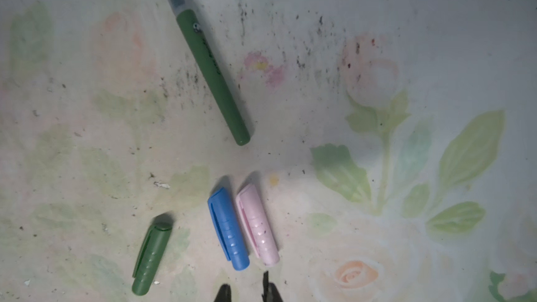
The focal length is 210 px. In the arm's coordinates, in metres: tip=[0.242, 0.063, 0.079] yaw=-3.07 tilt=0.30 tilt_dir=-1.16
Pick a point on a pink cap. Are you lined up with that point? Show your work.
Pink cap: pixel (258, 226)
Where the gripper would land: (251, 235)
Gap right in the picture ≈ 0.006 m
Gap up in the picture ≈ 0.008 m
Picture right, in the arm's axes = (cos(yaw), sin(yaw)) = (cos(-3.07), sin(-3.07)) = (-0.997, -0.072)
Picture up, in the arm's axes = (-sin(yaw), cos(yaw)) = (0.072, -0.997)
Move = gap right * picture right + gap up * picture up = 0.006 * (-0.997, -0.072) + 0.008 * (0.072, -0.997) = (-0.005, -0.008) m
New position = tip + move = (0.242, 0.063) + (-0.005, -0.008) = (0.237, 0.055) m
Distance to move = sqrt((-0.005)^2 + (-0.008)^2) = 0.009 m
Lined up (within 0.02 m)? 0.009 < 0.02, so yes
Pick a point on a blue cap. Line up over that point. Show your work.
Blue cap: pixel (228, 229)
Where the gripper would land: (251, 235)
Gap right in the picture ≈ -0.015 m
Gap up in the picture ≈ 0.005 m
Picture right, in the arm's axes = (cos(yaw), sin(yaw)) = (cos(-3.07), sin(-3.07)) = (-0.997, -0.072)
Picture up, in the arm's axes = (-sin(yaw), cos(yaw)) = (0.072, -0.997)
Move = gap right * picture right + gap up * picture up = -0.015 * (-0.997, -0.072) + 0.005 * (0.072, -0.997) = (0.015, -0.004) m
New position = tip + move = (0.242, 0.063) + (0.015, -0.004) = (0.257, 0.059) m
Distance to move = sqrt(0.015^2 + (-0.004)^2) = 0.016 m
Lined up before the move (within 0.02 m)? 0.016 < 0.02, so yes
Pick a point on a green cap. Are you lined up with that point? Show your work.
Green cap: pixel (152, 257)
Where the gripper would land: (251, 235)
Gap right in the picture ≈ -0.072 m
Gap up in the picture ≈ -0.018 m
Picture right, in the arm's axes = (cos(yaw), sin(yaw)) = (cos(-3.07), sin(-3.07)) = (-0.997, -0.072)
Picture up, in the arm's axes = (-sin(yaw), cos(yaw)) = (0.072, -0.997)
Move = gap right * picture right + gap up * picture up = -0.072 * (-0.997, -0.072) + (-0.018) * (0.072, -0.997) = (0.070, 0.023) m
New position = tip + move = (0.242, 0.063) + (0.070, 0.023) = (0.312, 0.086) m
Distance to move = sqrt(0.070^2 + 0.023^2) = 0.074 m
Lined up (within 0.02 m)? 0.074 >= 0.02, so no
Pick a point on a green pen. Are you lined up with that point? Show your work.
Green pen: pixel (213, 74)
Where the gripper would land: (251, 235)
Gap right in the picture ≈ -0.023 m
Gap up in the picture ≈ 0.101 m
Picture right, in the arm's axes = (cos(yaw), sin(yaw)) = (cos(-3.07), sin(-3.07)) = (-0.997, -0.072)
Picture up, in the arm's axes = (-sin(yaw), cos(yaw)) = (0.072, -0.997)
Move = gap right * picture right + gap up * picture up = -0.023 * (-0.997, -0.072) + 0.101 * (0.072, -0.997) = (0.030, -0.099) m
New position = tip + move = (0.242, 0.063) + (0.030, -0.099) = (0.272, -0.036) m
Distance to move = sqrt(0.030^2 + (-0.099)^2) = 0.103 m
Lined up (within 0.02 m)? 0.103 >= 0.02, so no
